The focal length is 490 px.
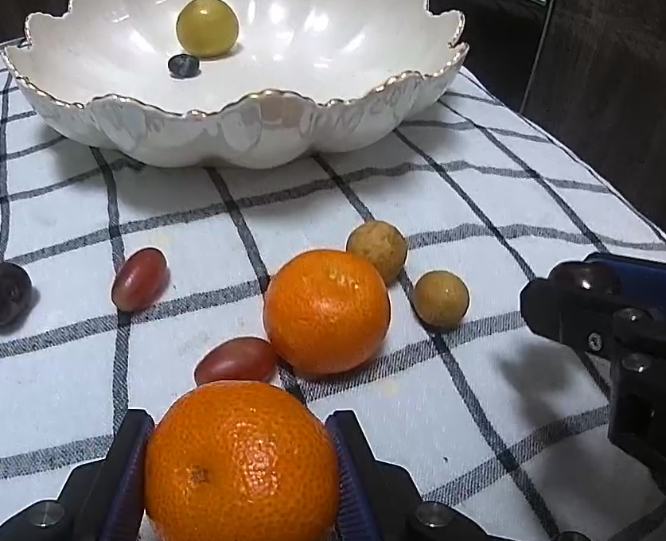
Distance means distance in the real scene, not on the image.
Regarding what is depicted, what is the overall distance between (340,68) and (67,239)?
0.23 meters

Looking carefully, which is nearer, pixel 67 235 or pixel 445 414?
pixel 445 414

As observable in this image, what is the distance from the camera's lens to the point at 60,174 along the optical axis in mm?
249

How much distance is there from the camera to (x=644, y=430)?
0.253ft

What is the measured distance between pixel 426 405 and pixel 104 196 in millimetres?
190

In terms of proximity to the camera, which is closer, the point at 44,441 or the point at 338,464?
the point at 338,464

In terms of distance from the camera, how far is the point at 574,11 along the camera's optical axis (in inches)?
17.33

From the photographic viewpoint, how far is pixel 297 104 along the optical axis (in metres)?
0.19

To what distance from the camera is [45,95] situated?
188mm

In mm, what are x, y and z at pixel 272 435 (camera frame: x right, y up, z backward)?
(-12, -34, -96)

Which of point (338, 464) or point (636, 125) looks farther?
point (636, 125)

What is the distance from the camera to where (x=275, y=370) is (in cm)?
17.8

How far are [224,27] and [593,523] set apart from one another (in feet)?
1.22

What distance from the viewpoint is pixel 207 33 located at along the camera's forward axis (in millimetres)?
325

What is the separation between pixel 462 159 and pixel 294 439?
8.98 inches

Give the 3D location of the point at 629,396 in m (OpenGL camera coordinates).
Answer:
(0.062, -0.024, -0.084)

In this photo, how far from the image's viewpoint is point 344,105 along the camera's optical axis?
20.5 centimetres

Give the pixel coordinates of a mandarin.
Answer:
(242, 480)
